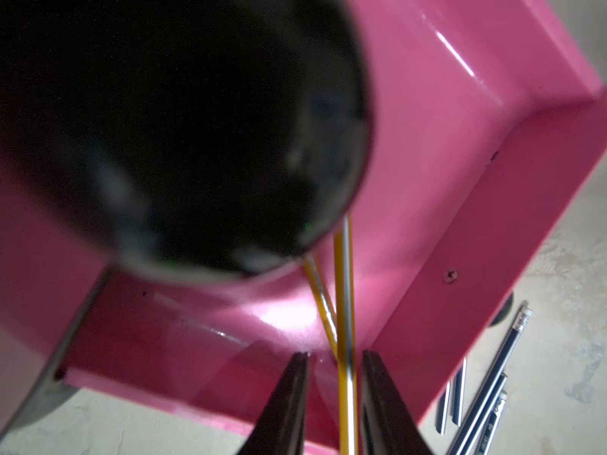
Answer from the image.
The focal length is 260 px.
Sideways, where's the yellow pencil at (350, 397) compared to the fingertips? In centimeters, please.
0.4 right

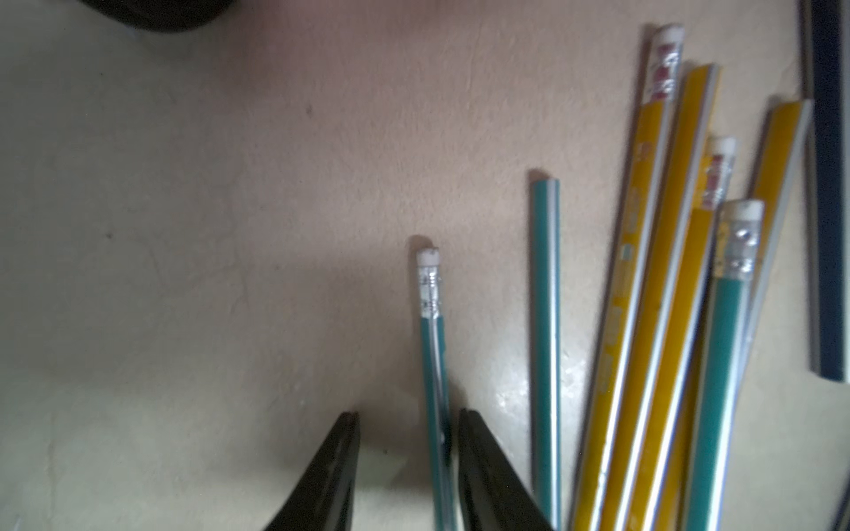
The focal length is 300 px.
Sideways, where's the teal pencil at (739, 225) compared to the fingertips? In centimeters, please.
8.9 right

